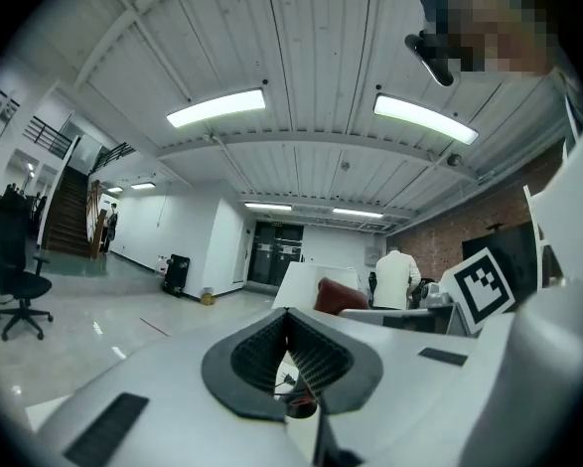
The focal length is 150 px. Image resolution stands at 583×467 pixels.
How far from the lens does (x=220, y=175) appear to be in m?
3.019

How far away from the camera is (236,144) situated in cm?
191.0

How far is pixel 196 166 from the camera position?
266.1cm

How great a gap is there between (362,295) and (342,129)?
217.0 cm

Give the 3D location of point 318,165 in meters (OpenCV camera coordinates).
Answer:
(0.478, -1.198, 2.499)

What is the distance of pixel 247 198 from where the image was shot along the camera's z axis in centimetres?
377.0

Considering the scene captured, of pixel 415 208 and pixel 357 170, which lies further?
pixel 415 208

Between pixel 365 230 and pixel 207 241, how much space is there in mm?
4332

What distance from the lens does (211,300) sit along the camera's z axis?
2.744 meters

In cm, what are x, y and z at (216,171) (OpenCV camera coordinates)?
(-161.1, -135.0, 287.6)

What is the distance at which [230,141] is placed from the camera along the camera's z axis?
1.902m

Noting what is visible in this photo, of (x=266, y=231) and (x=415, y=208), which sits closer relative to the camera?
(x=415, y=208)

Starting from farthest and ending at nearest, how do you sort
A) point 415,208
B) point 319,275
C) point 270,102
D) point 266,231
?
point 266,231 > point 415,208 > point 270,102 > point 319,275

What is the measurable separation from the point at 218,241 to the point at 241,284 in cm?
191.8

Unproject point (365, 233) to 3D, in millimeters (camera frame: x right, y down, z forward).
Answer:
(2379, -21, 4543)

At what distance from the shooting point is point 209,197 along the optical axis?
312.6 cm

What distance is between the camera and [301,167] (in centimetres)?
261.7

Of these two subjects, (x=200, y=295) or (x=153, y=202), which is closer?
(x=200, y=295)

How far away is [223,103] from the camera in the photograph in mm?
1079

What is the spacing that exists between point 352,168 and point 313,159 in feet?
2.289

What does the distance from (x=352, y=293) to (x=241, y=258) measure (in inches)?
177.51

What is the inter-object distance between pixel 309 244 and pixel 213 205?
9.732 ft

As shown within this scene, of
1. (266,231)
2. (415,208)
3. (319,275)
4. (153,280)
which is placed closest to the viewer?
(319,275)
